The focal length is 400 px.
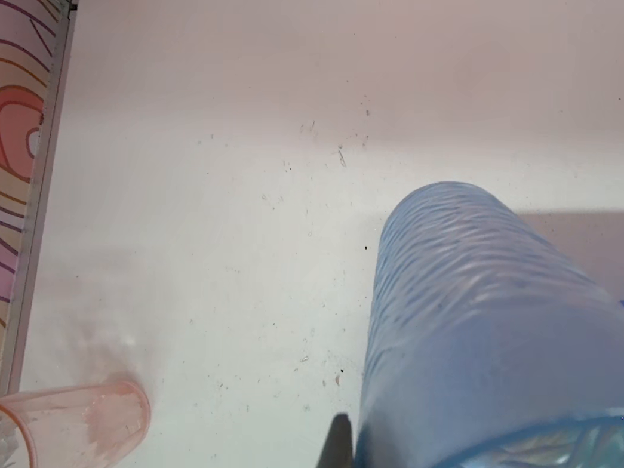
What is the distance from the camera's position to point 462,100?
1.274 feet

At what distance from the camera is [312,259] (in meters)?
0.39

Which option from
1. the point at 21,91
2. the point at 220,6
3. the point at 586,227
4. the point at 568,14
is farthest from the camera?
the point at 21,91

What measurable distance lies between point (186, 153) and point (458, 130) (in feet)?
0.92

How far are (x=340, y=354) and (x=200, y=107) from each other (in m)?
0.28

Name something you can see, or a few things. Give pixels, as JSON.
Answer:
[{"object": "clear bluish tumbler", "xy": [498, 320]}, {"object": "pink tumbler", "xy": [20, 451]}]

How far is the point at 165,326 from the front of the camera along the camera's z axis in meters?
0.41

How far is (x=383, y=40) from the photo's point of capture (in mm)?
415

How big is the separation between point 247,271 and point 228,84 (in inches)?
7.48

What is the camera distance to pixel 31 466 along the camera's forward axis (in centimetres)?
26.2

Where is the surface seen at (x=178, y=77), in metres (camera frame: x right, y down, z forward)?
(-0.142, -0.161, 0.450)

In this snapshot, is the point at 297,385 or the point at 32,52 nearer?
the point at 297,385

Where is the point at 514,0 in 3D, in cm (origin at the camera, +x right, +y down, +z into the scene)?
(21.8, -23.4, 39.6)

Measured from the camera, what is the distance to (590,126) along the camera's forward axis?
0.36 metres

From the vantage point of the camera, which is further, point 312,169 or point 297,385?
point 312,169

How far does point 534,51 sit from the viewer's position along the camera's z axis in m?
0.38

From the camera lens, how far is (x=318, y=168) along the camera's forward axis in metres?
0.40

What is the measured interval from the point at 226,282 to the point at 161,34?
0.27 m
